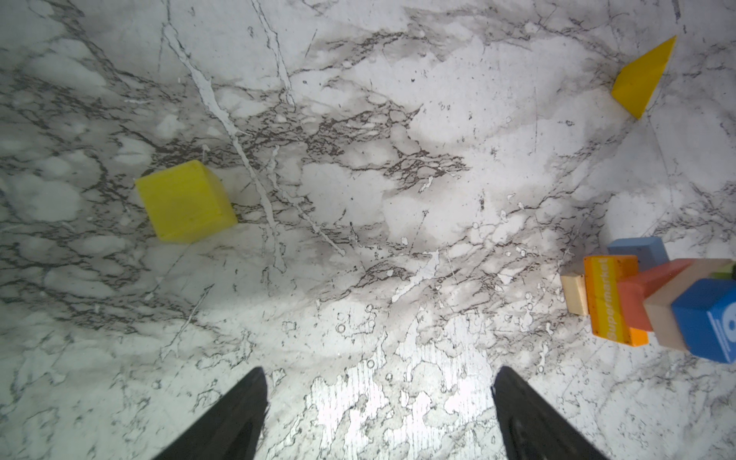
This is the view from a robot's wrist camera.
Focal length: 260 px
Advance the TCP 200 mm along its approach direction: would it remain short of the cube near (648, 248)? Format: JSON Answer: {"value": false}
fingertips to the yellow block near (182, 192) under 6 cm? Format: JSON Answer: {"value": false}
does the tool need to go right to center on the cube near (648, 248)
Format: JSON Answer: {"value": true}
